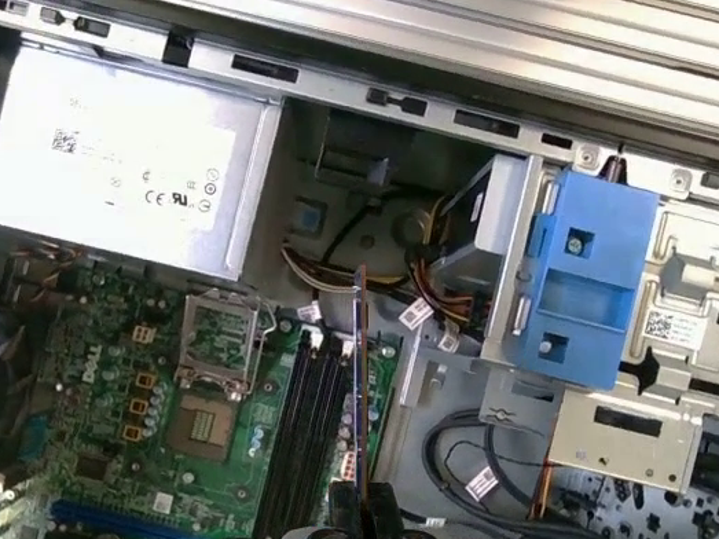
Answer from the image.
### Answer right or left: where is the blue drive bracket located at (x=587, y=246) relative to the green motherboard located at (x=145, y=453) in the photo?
right

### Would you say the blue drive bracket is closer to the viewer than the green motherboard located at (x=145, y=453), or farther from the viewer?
closer

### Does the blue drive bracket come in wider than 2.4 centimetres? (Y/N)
Y

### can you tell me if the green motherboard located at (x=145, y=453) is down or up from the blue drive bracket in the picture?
down

